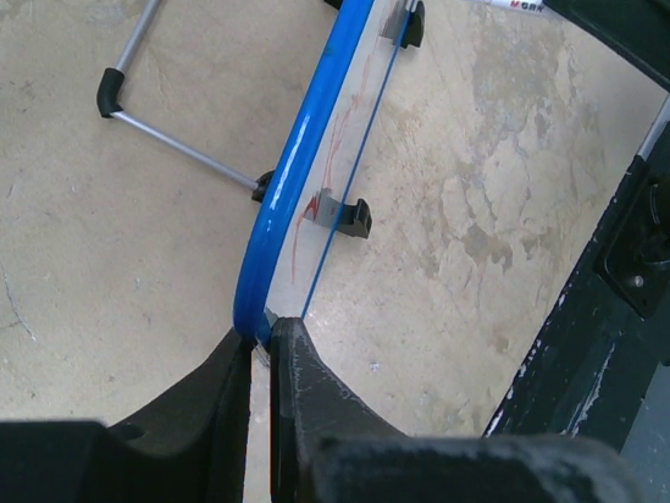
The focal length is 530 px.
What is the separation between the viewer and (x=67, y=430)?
32 mm

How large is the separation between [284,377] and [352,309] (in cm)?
23.5

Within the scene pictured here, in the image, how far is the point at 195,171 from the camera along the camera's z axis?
0.29 m

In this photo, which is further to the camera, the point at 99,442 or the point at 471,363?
the point at 471,363

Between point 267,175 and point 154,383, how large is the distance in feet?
0.43

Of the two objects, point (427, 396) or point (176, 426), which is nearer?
point (176, 426)

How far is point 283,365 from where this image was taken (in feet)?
0.34

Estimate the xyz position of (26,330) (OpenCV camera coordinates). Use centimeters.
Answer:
(-14.9, 3.8, 24.2)

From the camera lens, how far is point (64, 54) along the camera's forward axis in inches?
10.48

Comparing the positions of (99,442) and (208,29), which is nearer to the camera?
(99,442)

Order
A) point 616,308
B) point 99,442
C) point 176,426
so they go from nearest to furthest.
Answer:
point 99,442 → point 176,426 → point 616,308

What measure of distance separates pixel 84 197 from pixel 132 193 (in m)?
0.02

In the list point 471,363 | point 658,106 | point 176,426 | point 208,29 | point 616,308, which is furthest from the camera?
point 658,106

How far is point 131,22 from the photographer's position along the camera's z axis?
0.937 ft

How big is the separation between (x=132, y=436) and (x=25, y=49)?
0.881 feet

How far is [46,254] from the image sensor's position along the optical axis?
0.822 ft

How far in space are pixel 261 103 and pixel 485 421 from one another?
0.853 ft

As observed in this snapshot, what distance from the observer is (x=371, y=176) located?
1.151 ft

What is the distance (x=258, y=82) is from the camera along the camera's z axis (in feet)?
1.04

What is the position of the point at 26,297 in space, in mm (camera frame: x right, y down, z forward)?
(-150, 22, 244)

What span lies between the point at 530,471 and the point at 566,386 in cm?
41.6

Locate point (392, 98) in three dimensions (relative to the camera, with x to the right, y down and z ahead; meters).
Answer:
(0.039, -0.107, 0.368)

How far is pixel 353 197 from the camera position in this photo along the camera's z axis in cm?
34.1
